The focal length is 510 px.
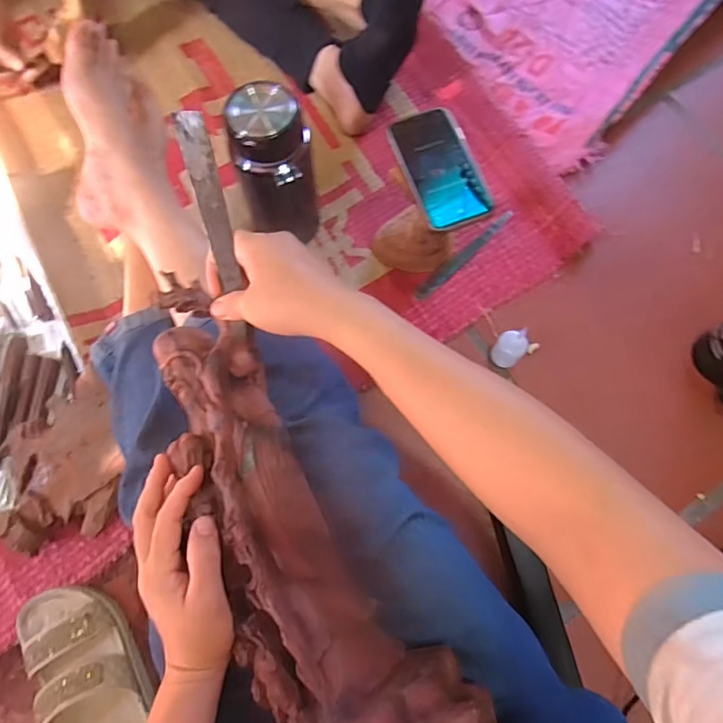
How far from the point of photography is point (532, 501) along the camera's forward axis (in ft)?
1.02

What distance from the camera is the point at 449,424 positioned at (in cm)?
33.7

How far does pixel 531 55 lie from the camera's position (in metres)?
0.83

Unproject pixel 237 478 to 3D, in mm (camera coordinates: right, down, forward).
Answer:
(-95, 89, 389)

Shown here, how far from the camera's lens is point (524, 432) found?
31.4cm

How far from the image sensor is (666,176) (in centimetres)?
77.0

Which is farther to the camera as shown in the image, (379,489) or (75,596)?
(75,596)

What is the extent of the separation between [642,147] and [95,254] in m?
0.84

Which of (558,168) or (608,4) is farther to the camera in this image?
(608,4)

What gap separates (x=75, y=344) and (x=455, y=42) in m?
0.75

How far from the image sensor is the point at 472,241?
736 millimetres

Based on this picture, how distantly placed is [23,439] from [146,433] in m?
0.20

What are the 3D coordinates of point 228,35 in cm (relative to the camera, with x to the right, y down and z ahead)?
(-22.2, -54.6, 85.0)

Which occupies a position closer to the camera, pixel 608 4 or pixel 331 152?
pixel 331 152

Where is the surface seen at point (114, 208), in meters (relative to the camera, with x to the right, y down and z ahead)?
(-0.264, -0.163, 0.541)

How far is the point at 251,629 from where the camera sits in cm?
35.7

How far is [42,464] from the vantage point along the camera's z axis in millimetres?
550

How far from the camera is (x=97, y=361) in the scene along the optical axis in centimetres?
55.7

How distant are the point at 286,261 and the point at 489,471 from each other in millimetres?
197

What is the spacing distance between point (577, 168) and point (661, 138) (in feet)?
0.53

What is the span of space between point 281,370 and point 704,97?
0.82 m

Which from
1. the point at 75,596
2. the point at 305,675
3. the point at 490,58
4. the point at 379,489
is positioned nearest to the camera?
the point at 305,675

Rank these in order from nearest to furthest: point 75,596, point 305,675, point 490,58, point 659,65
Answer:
point 305,675 < point 75,596 < point 659,65 < point 490,58
